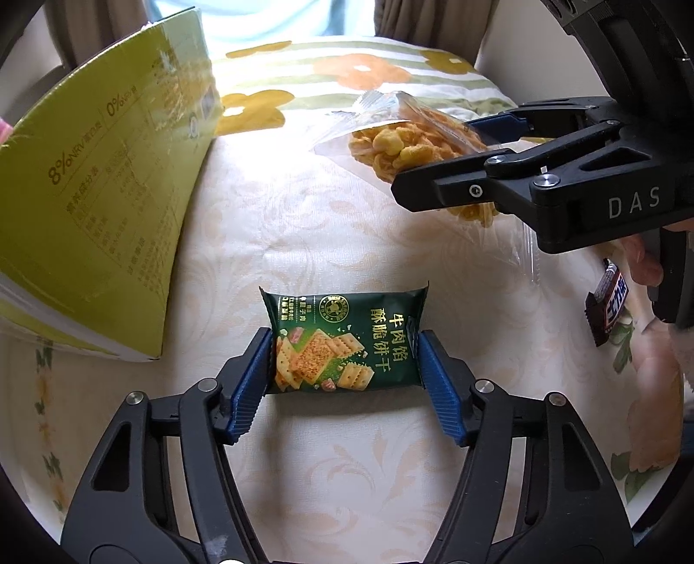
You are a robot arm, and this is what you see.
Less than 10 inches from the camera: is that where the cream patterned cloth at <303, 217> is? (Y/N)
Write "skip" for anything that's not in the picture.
Y
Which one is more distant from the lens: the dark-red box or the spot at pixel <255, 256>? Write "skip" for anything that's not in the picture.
skip
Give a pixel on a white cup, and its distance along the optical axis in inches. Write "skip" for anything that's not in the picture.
skip
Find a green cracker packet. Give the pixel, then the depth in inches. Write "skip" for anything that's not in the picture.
<347, 360>, 4 inches
